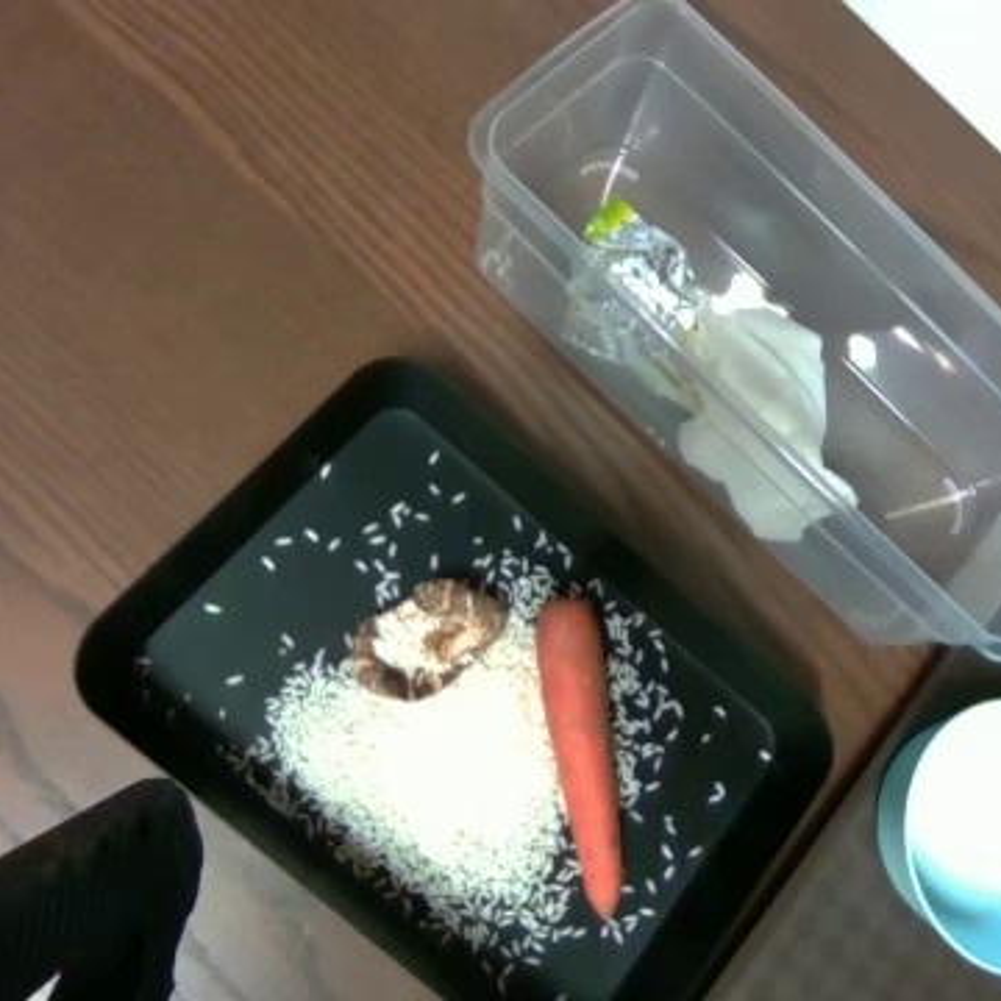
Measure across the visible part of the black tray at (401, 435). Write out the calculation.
True size ≈ 28.8 cm
Edge pixels: (223, 503), (722, 942)
Size in pixels = √((722 - 223)² + (942 - 503)²) = 665 px
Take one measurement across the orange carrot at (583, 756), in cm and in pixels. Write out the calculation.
True size ≈ 13.6 cm
Edge pixels: (564, 603), (605, 920)
Size in pixels = √((605 - 564)² + (920 - 603)²) = 320 px
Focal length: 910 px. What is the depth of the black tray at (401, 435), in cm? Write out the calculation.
Depth = focal length × true size / size in pixels = 910 × 28.8 / 665 = 39.4 cm
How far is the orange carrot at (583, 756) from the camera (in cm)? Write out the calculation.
Depth = focal length × true size / size in pixels = 910 × 13.6 / 320 = 38.7 cm
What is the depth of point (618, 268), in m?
0.420
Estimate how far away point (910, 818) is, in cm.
44.0
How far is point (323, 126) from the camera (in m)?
0.447
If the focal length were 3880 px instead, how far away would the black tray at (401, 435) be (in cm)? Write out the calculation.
Depth = focal length × true size / size in pixels = 3880 × 28.8 / 665 = 168.0 cm
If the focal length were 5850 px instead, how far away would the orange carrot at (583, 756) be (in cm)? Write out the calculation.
Depth = focal length × true size / size in pixels = 5850 × 13.6 / 320 = 248.6 cm
